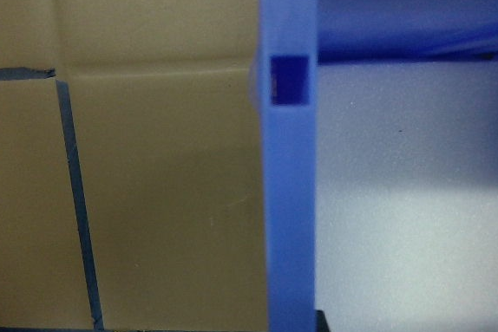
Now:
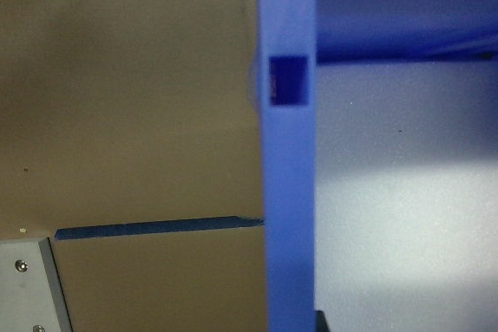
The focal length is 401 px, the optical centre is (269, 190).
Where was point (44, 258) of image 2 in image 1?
out of view
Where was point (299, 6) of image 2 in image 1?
moved
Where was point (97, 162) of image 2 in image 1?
out of view
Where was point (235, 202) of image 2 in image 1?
[24, 52]
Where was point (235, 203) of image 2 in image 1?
[24, 53]
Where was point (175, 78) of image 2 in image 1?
out of view
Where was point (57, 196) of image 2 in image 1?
out of view
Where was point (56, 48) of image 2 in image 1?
out of view
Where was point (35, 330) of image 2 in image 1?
out of view
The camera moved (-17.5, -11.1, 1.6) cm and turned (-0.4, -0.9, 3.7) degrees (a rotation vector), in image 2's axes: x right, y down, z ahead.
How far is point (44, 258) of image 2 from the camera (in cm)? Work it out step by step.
Match in image 1: out of view, so can't triangulate
Estimated depth ≈ 33.2 cm
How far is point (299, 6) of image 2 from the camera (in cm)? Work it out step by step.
Match in image 1: it moved, so can't triangulate
Estimated depth ≈ 8.7 cm
